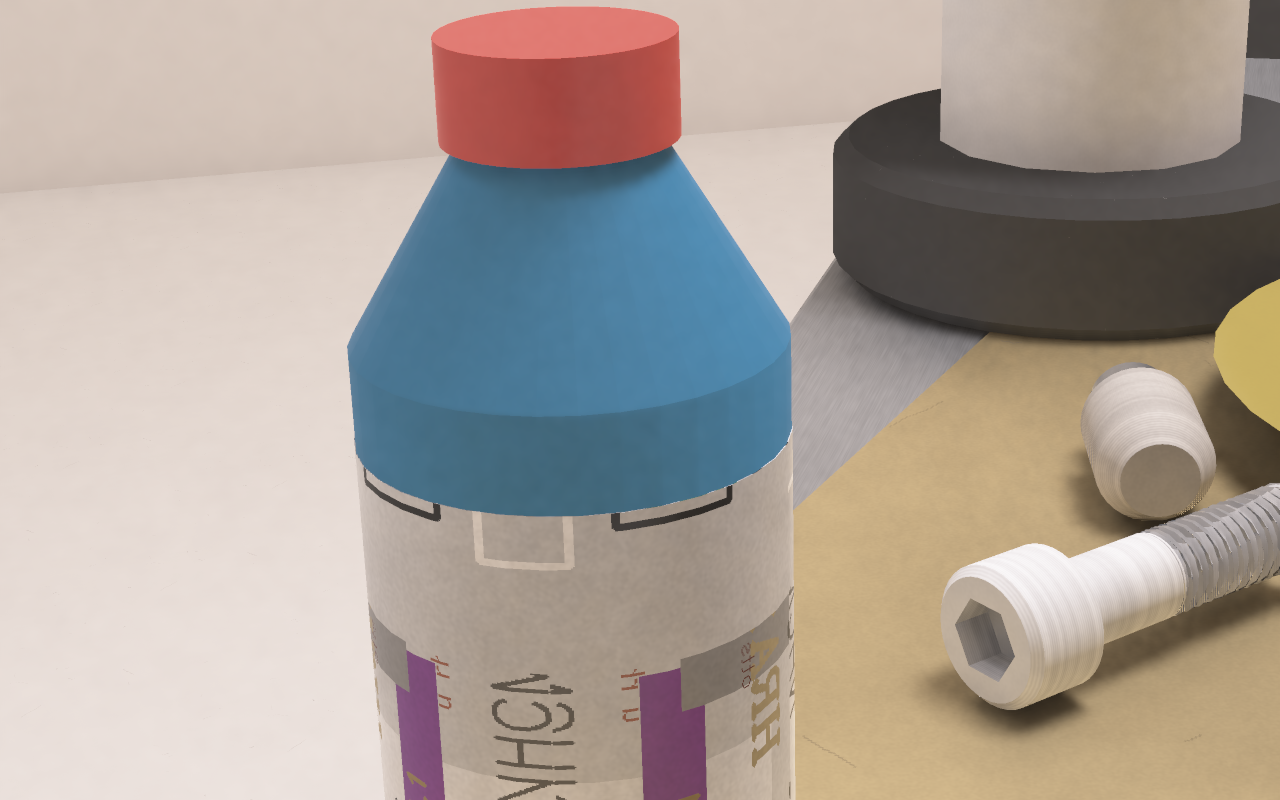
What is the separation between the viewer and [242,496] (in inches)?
81.05

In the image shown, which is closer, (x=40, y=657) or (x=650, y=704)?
(x=650, y=704)

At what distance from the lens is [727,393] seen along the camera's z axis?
0.26 metres

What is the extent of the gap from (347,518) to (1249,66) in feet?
4.35

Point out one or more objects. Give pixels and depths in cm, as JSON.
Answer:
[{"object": "bottle", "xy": [574, 443], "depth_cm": 25.8}]

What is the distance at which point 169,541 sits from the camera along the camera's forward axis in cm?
197.1

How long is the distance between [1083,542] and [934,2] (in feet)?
9.51

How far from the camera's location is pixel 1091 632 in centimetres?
36.1

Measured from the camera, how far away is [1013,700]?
0.36 metres

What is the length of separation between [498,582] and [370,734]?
1.41 meters

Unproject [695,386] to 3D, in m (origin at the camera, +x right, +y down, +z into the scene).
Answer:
(0.007, -0.002, 0.261)

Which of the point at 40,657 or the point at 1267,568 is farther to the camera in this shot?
the point at 40,657

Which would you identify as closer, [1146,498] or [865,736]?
[865,736]

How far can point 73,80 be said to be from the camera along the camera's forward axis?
119.13 inches

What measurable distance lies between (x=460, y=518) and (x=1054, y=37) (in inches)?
12.18

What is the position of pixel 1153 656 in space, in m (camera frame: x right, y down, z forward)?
(0.089, 0.044, 0.384)

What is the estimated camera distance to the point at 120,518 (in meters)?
2.02

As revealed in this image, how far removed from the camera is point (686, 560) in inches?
10.54
